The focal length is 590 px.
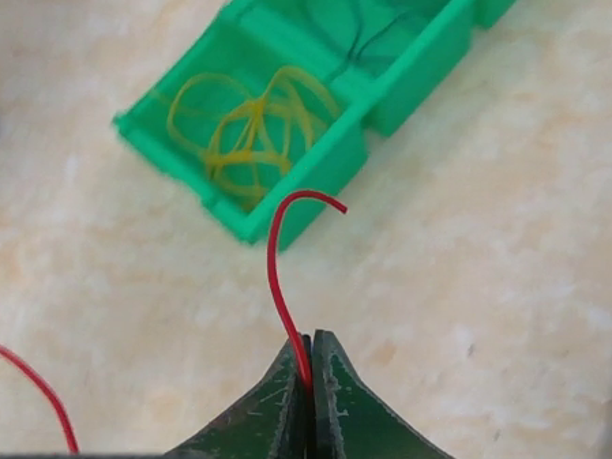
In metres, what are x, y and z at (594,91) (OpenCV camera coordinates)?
(0.215, -0.102, 0.433)

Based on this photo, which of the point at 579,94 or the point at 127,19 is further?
the point at 127,19

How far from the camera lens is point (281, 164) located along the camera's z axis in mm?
456

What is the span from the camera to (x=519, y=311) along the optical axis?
0.387 m

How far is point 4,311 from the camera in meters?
0.474

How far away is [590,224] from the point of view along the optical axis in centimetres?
39.8

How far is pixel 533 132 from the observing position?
43.1 cm

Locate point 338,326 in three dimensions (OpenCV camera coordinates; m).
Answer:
(0.023, 0.068, 0.410)

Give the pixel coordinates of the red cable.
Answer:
(271, 260)

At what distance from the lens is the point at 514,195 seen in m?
0.417

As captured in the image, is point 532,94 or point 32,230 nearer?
point 532,94

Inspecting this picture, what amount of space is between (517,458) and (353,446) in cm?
32.6

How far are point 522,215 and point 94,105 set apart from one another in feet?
1.218

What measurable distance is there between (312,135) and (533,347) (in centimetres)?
22.3

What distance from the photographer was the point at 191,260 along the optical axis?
1.488 ft

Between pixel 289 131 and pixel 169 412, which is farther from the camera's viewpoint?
pixel 289 131

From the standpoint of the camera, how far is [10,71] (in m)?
0.566

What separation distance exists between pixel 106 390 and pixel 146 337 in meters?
0.047
